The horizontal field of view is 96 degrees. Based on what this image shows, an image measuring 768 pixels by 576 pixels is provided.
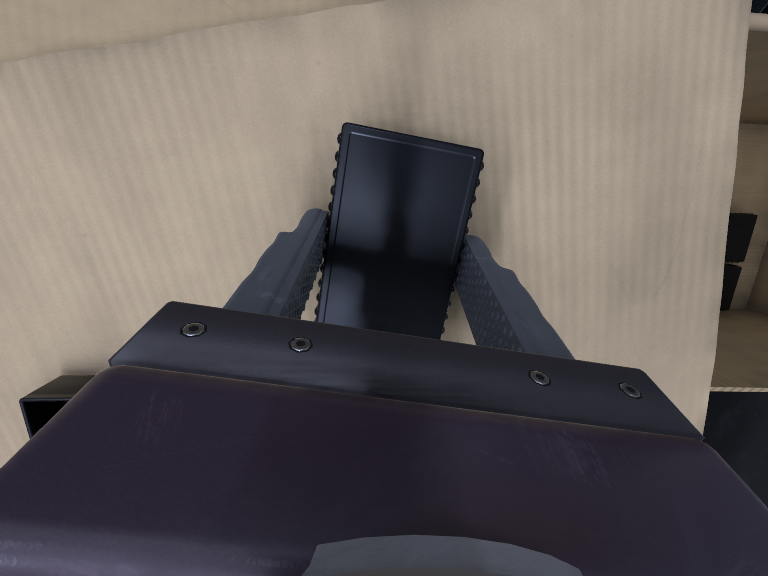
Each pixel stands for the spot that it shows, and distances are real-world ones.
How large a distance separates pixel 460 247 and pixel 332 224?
64 millimetres

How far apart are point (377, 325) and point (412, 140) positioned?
9.2 cm

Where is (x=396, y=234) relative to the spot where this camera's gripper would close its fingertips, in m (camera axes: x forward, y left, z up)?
(-0.016, -0.001, 0.002)

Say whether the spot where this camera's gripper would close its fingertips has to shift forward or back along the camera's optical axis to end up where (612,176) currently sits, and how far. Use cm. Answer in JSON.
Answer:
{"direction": "forward", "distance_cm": 2.3}

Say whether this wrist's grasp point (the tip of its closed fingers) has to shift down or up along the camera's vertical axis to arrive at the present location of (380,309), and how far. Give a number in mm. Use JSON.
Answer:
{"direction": "down", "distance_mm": 35}

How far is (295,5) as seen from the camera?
0.182 metres

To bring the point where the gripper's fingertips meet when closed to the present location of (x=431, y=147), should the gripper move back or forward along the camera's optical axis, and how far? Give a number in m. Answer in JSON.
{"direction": "back", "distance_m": 0.026}

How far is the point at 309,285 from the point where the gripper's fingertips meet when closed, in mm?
60

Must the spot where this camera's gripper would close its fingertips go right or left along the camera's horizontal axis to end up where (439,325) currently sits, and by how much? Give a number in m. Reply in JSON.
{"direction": "right", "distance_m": 0.025}

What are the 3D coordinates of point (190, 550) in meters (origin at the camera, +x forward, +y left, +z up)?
(0.037, 0.021, -0.028)

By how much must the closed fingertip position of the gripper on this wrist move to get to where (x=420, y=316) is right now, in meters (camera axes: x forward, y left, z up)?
(-0.004, -0.014, -0.039)

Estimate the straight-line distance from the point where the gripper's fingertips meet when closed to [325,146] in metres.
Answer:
0.071

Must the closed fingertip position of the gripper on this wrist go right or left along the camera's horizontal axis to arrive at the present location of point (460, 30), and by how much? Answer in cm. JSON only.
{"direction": "right", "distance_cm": 3.6}

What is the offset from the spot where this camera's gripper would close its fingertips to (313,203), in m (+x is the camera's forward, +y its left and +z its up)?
(0.021, 0.047, 0.027)

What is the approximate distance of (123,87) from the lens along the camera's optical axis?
185 mm

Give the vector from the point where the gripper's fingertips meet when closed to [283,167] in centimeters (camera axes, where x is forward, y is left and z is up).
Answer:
(1.5, 6.3, 4.6)

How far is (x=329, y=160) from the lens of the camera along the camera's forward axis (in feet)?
0.658

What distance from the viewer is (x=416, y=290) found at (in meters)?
0.177

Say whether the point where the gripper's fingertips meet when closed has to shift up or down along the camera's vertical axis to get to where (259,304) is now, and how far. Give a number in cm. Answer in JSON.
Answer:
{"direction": "down", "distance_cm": 2.8}
